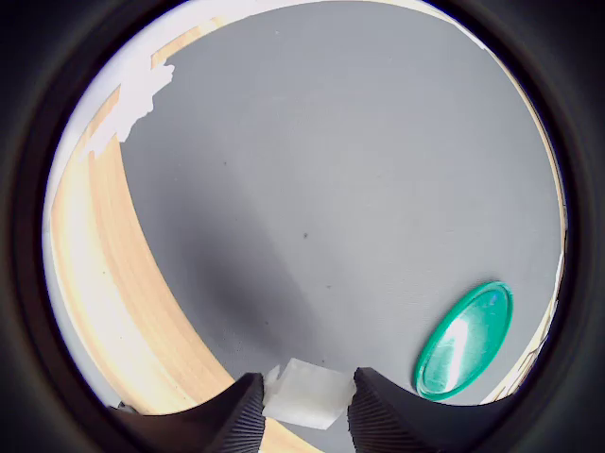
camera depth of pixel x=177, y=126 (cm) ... 10.0
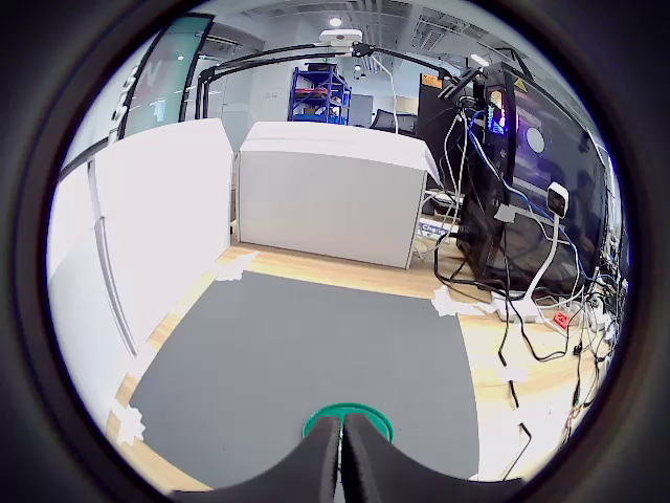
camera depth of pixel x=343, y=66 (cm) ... 400.0
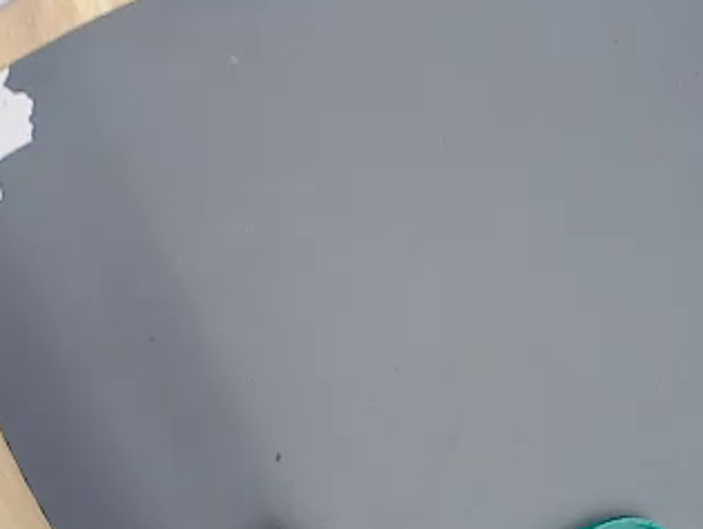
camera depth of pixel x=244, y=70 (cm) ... 17.0
